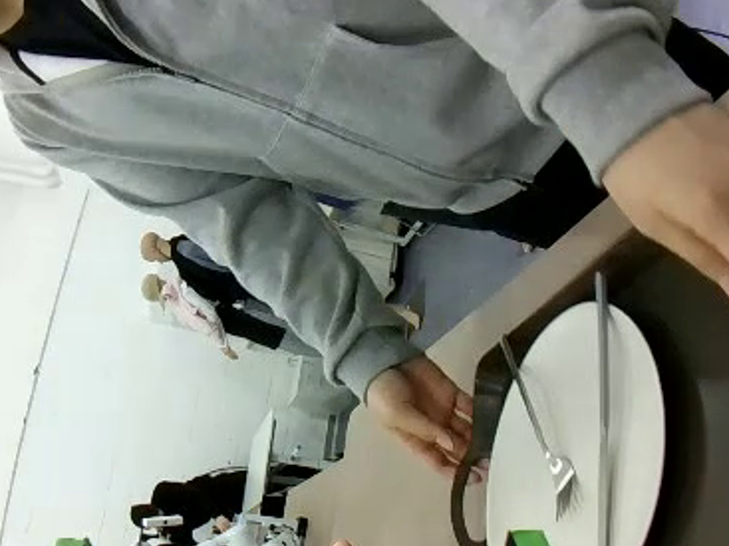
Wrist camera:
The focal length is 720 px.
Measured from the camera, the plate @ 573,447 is 0.541 m away.
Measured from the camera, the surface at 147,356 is 4.989 m away.
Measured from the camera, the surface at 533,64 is 0.387 m away.
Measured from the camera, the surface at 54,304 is 4.786 m away.
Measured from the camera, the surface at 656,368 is 0.455 m away.
